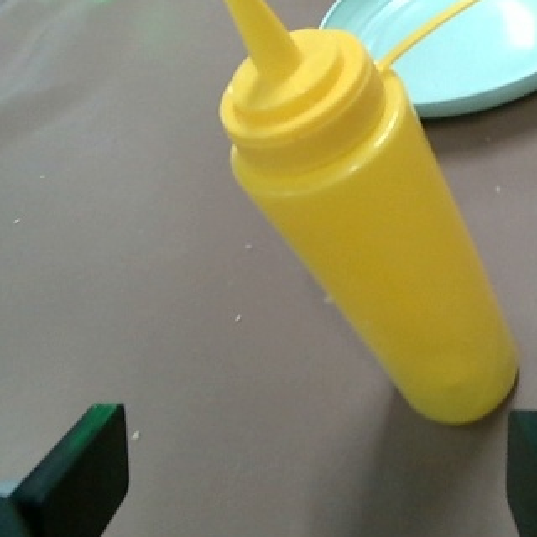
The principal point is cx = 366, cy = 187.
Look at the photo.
Quick one: the bottle relative to the gripper fingertips, in centimeters, axes x right, y down, z forward? Answer: [0.4, -6.6, -2.0]
